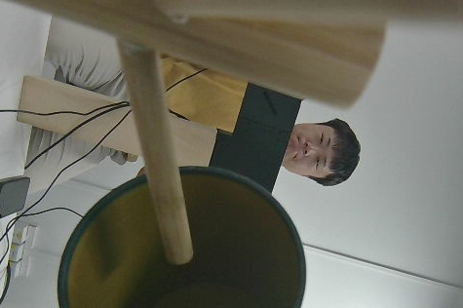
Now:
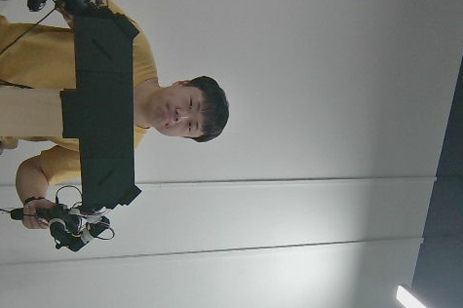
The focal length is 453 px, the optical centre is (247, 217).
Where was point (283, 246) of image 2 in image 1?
out of view
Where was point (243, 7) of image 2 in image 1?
[378, 86]
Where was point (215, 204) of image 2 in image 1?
hidden
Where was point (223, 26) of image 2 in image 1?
hidden
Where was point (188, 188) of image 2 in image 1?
hidden
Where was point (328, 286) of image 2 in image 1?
out of view
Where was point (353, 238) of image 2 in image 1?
out of view
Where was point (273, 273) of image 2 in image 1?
out of view
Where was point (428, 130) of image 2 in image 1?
out of view
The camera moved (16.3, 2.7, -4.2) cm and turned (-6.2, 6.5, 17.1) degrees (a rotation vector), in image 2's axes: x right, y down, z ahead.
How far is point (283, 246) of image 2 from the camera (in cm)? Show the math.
In image 1: out of view, so can't triangulate
Estimated depth ≈ 278.3 cm
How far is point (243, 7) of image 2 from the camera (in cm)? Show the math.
In image 1: (378, 86)
Lens distortion: small
With the camera's turn undone = (378, 86) rotated by (6.2, -6.5, -17.1) degrees = (277, 9)
Disparity in x = 277 − 243 = 34 px
Pixels from centre = 277 − 247 = 30 px
Depth = (focal length × move right − pixels from centre × move ahead) / disparity = (453 × 16.3 − 30 × (-4.2)) / 34 = (7383.9 − (-126)) / 34 = 7509.9 / 34 = 220.9 cm
